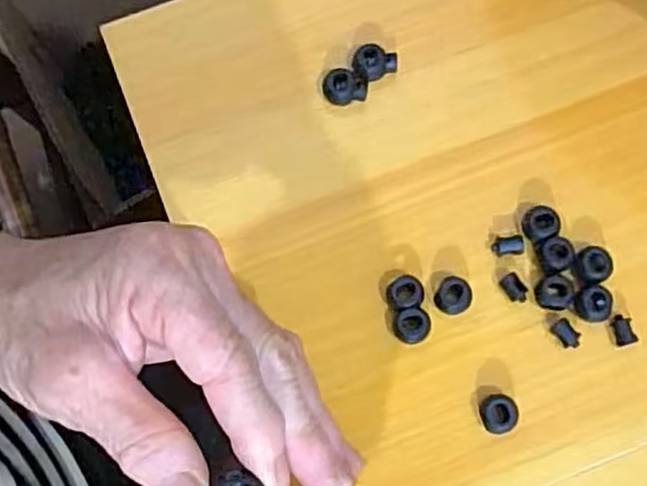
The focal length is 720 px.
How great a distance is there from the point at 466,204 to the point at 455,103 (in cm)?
5.4

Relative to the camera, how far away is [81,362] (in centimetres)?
20.8

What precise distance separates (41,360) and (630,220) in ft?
0.902

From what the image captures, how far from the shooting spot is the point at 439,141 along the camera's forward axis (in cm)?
36.6

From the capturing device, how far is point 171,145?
369 millimetres

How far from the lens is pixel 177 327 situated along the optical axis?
8.35 inches

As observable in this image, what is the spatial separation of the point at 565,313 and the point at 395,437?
99mm

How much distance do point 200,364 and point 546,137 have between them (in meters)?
0.232

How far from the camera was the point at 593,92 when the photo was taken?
0.371 meters

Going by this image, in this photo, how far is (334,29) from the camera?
38.3 cm

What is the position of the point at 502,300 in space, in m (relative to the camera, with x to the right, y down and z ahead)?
(0.086, 0.028, 0.339)

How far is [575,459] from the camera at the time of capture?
1.041ft

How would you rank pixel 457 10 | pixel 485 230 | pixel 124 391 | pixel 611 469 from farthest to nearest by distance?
pixel 457 10, pixel 485 230, pixel 611 469, pixel 124 391

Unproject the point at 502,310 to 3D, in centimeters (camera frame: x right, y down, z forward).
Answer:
(8.5, 3.3, 33.8)

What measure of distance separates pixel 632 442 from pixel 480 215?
0.423ft

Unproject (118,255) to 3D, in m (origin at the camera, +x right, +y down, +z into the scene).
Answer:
(-0.060, 0.004, 0.212)

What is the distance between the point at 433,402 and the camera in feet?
1.075

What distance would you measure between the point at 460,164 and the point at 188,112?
0.458 feet

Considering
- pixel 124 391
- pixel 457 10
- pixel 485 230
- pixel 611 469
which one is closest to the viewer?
pixel 124 391

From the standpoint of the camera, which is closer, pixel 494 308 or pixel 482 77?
pixel 494 308

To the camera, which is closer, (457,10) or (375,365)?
(375,365)

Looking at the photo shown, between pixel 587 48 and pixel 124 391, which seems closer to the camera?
pixel 124 391

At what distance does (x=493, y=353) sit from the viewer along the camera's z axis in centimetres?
33.3
